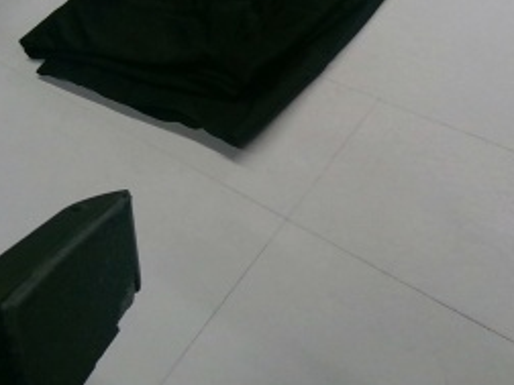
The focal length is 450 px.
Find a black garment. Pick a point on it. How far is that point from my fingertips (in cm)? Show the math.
Where the fingertips would meet: pixel (344, 204), depth ≈ 11.2 cm
Black garment: pixel (209, 21), depth ≈ 29.2 cm
Ahead = object depth − fingertip depth = 29.2 − 11.2 = 18.0 cm
Right of the fingertips ≈ -7.5 cm
Down from the fingertips ≈ -11.0 cm
Total distance = √(ahead² + right² + down²) = √(18.0² + (-7.5)² + (-11.0)²) = 22.4 cm
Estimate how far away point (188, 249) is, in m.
0.209
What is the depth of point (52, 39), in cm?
29.4
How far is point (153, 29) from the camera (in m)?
0.292
